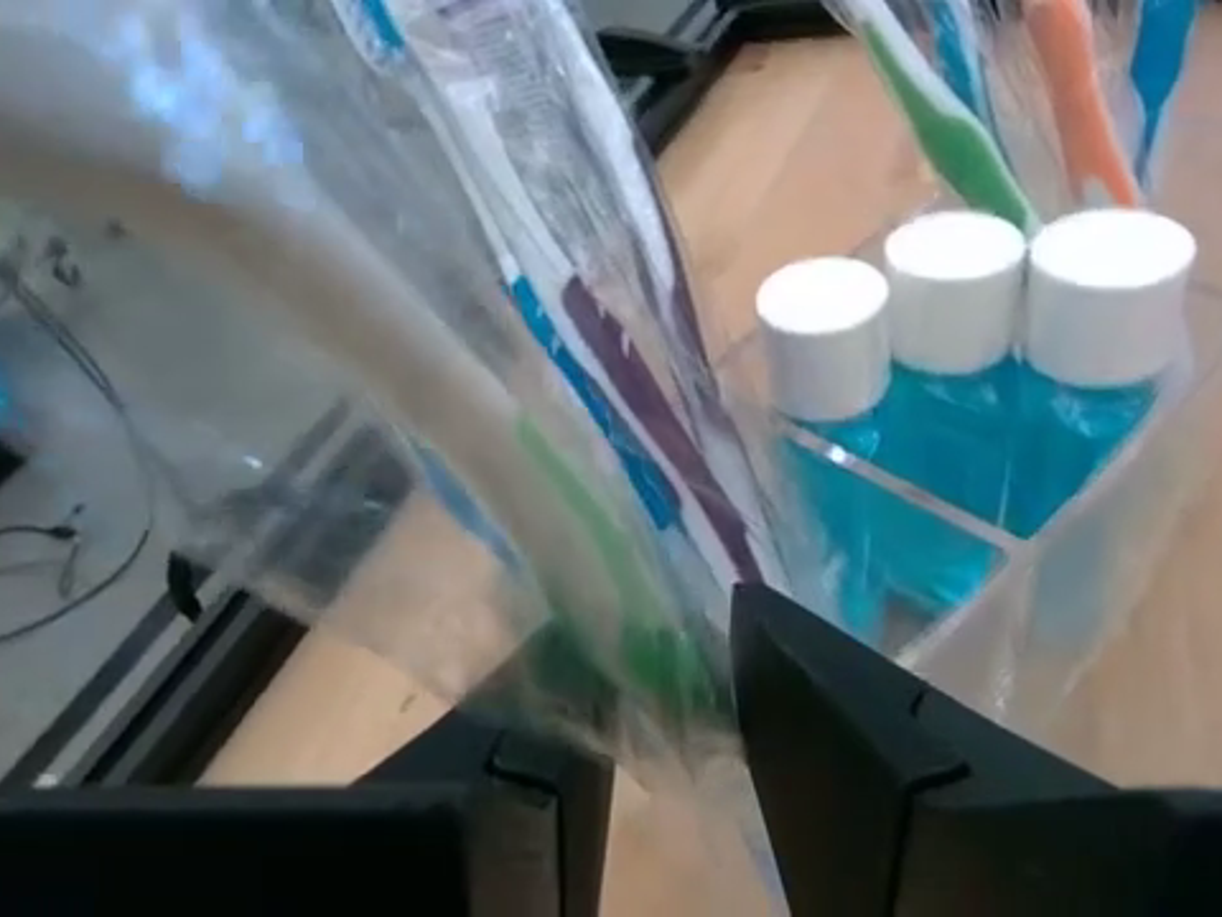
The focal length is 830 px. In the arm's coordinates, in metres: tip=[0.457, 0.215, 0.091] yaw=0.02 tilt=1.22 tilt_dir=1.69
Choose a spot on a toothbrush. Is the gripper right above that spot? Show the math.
Toothbrush: pixel (958, 143)
Where the gripper would land: (755, 878)
Gap right in the picture ≈ 0.063 m
Gap up in the picture ≈ 0.082 m
Picture right, in the arm's axes = (cos(yaw), sin(yaw)) = (cos(0.02), sin(0.02)) = (1.000, 0.020)
Picture up, in the arm's axes = (-sin(yaw), cos(yaw)) = (-0.020, 1.000)
Move = gap right × picture right + gap up × picture up = 0.063 × (1.000, 0.020) + 0.082 × (-0.020, 1.000) = (0.061, 0.083) m
Target = tip + move = (0.457, 0.215) + (0.061, 0.083) = (0.518, 0.298) m
Distance to move = √(0.061² + 0.083²) = 0.103 m
Lined up (within 0.02 m)? 0.103 ≥ 0.02, so no
